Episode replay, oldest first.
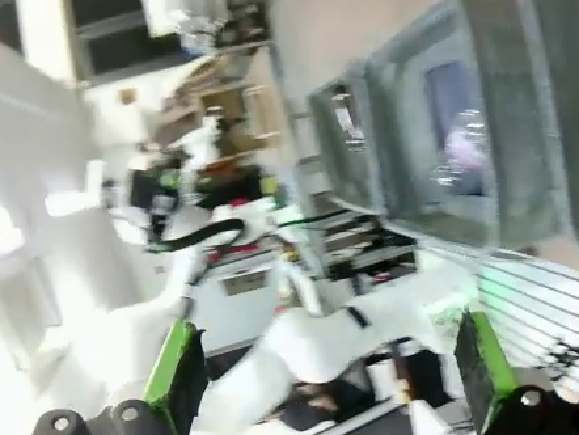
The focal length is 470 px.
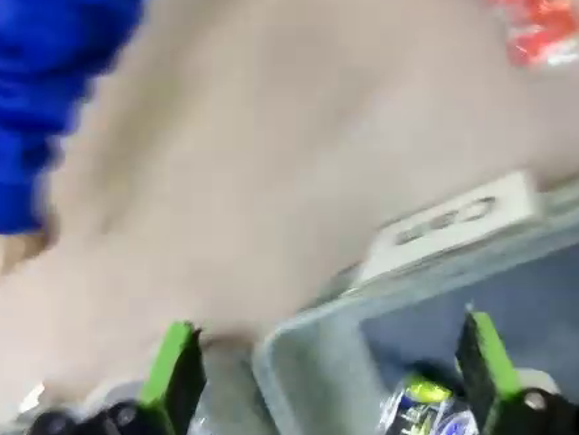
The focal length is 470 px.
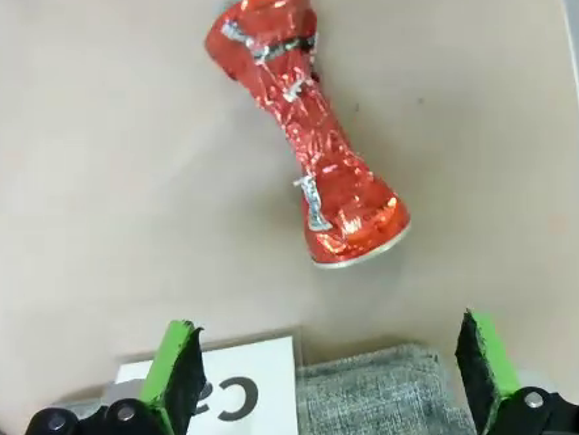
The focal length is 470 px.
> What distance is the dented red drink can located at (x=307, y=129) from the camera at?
Its depth is about 19.6 centimeters.
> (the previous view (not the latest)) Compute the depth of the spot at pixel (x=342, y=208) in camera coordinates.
35.6 centimeters or so.
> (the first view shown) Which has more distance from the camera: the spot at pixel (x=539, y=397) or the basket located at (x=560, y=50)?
the basket located at (x=560, y=50)
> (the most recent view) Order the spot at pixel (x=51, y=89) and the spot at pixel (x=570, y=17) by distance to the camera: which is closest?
The spot at pixel (x=51, y=89) is closer.
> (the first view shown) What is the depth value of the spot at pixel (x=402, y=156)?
The depth is 62.3 centimeters.
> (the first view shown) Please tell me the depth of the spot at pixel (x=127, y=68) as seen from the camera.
Roughly 510.1 centimeters.
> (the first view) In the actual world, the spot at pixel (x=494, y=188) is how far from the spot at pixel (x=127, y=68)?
My estimate is 545.1 centimeters.
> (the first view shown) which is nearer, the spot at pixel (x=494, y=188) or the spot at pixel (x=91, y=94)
The spot at pixel (x=494, y=188) is nearer the lens.
